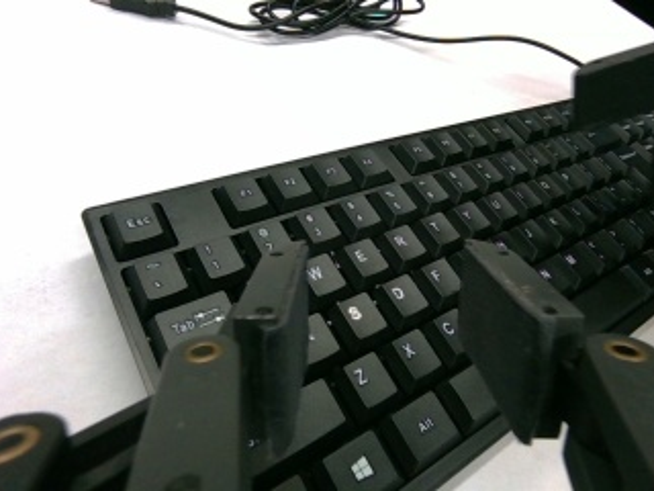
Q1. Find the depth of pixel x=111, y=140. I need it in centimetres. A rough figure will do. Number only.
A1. 20

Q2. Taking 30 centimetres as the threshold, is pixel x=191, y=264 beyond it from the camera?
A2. no

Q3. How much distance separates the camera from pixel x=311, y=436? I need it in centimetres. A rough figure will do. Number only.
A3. 12

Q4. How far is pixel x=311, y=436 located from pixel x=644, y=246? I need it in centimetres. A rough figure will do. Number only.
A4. 19

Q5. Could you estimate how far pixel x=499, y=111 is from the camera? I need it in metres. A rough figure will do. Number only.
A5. 0.29

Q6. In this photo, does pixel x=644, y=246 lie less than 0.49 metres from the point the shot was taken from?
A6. yes

